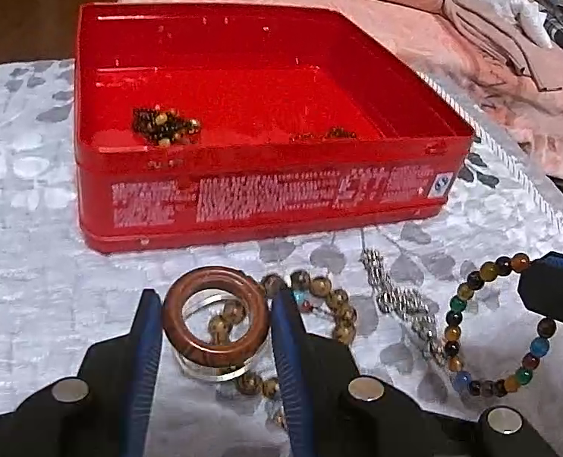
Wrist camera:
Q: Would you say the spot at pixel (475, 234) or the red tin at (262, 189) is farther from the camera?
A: The spot at pixel (475, 234).
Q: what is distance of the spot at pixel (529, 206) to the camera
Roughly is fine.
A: Approx. 36 centimetres.
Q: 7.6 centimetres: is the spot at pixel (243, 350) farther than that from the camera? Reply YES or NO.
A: YES.
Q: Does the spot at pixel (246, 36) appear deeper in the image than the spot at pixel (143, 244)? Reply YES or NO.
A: YES.
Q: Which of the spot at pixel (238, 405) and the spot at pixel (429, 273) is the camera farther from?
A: The spot at pixel (429, 273).
